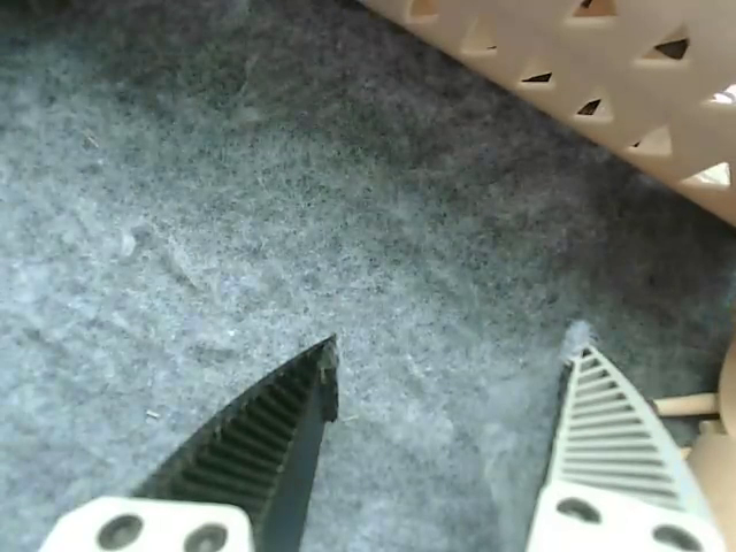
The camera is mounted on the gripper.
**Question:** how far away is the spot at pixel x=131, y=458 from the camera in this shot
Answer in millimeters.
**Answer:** Roughly 130 millimeters from the viewpoint.

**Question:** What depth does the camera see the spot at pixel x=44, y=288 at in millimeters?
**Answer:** Approximately 132 millimeters.

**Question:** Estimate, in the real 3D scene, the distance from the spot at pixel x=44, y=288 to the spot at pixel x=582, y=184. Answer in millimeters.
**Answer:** Roughly 145 millimeters.

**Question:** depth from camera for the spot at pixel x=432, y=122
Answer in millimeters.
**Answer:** It's roughly 144 millimeters from the lens.

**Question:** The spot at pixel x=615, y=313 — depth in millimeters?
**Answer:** Roughly 143 millimeters.

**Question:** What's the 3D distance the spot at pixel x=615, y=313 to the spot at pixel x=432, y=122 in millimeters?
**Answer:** Just about 73 millimeters.

